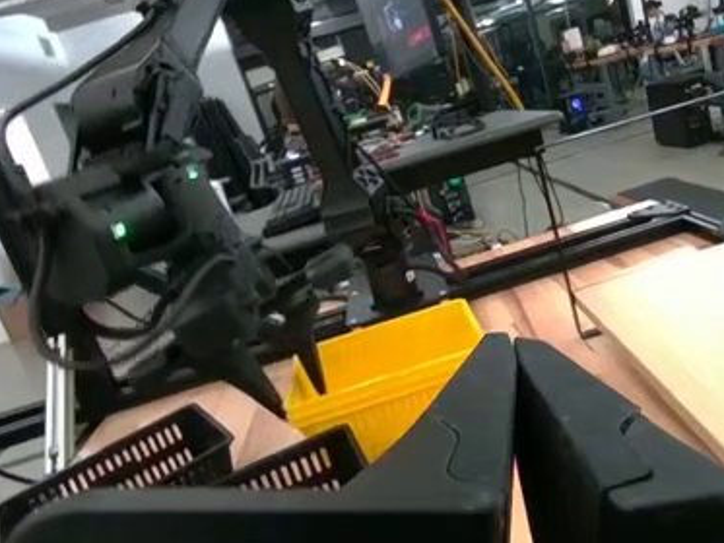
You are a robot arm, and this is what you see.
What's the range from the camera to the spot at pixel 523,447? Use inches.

approx. 3.4 in

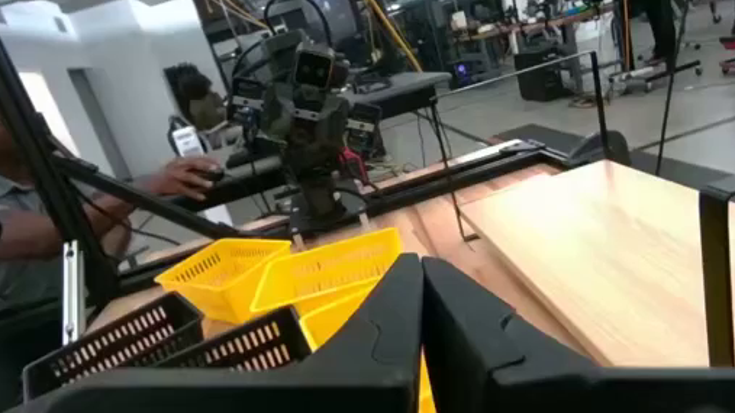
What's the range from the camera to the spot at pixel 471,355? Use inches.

approx. 2.5 in

